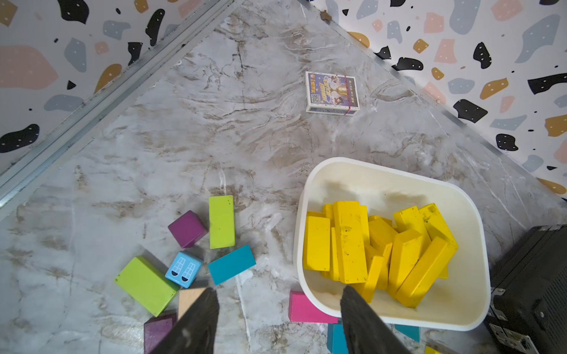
A string stretched from pixel (x=327, y=80) to pixel (x=407, y=167) would measure 0.188 metres.
The range from the camera to pixel (x=424, y=147) is 0.350 metres.
Relative to the camera, pixel (x=407, y=167) sits at a depth of 0.330 metres.
Measured in 3D, the distance from pixel (x=424, y=147) to pixel (x=411, y=87) is 0.117 metres.
